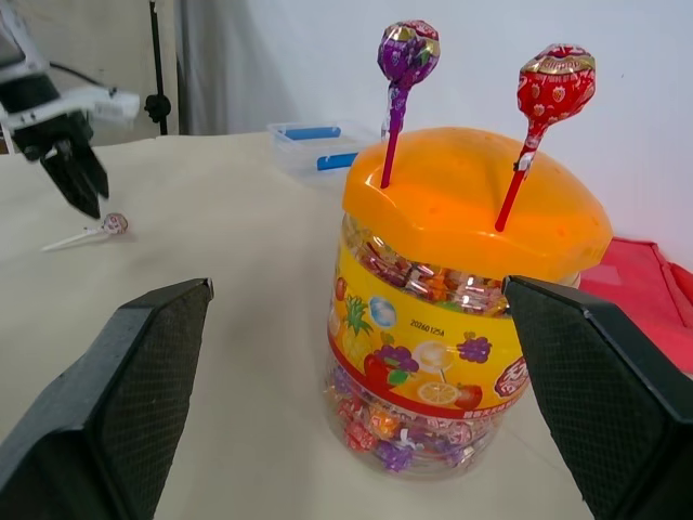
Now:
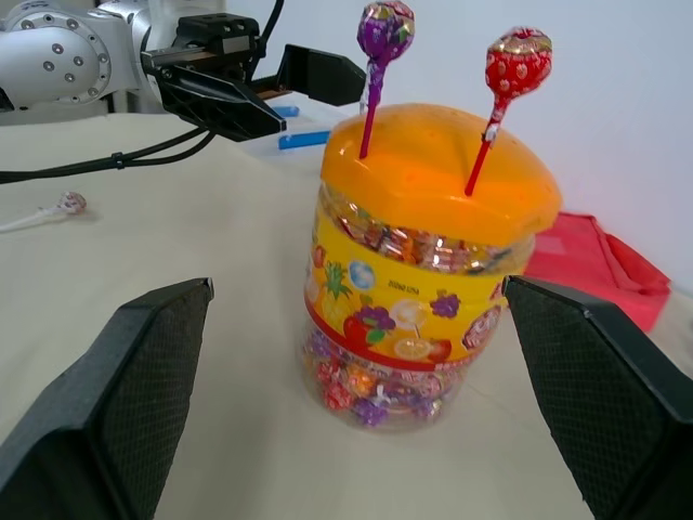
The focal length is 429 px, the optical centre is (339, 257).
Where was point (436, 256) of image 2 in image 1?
[466, 295]
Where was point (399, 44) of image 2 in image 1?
[421, 67]
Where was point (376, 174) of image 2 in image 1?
[398, 206]
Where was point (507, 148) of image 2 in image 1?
[547, 178]
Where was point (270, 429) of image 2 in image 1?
[287, 467]
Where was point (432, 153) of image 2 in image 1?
[460, 183]
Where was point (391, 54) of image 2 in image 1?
[413, 78]
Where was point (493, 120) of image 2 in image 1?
[527, 148]
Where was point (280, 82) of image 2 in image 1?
moved
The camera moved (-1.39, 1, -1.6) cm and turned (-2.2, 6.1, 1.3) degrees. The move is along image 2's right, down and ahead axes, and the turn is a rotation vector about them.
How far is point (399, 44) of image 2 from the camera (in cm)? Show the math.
In image 1: (421, 67)
Lens distortion: small
Corrected for the turn = (421, 67) rotated by (2.2, -6.1, -1.3) degrees = (371, 48)
Shift in x = 371 - 399 = -28 px
Pixels from centre = 371 - 339 = 32 px
Depth = (focal length * move right - pixels from centre * move ahead) / shift = (429 * (-1.39) - 32 * (-1.6)) / (-28) = (-596.31 - (-51.2)) / (-28) = -545.11 / (-28) = 19.5 cm
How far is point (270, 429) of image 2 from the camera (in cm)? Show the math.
In image 1: (287, 467)
Lens distortion: small
Corrected for the turn = (287, 467) rotated by (2.2, -6.1, -1.3) degrees = (246, 452)
Shift in x = 246 - 270 = -24 px
Pixels from centre = 246 - 339 = -93 px
Depth = (focal length * move right - pixels from centre * move ahead) / shift = (429 * (-1.39) - (-93) * (-1.6)) / (-24) = (-596.31 - 148.8) / (-24) = -745.11 / (-24) = 31.0 cm
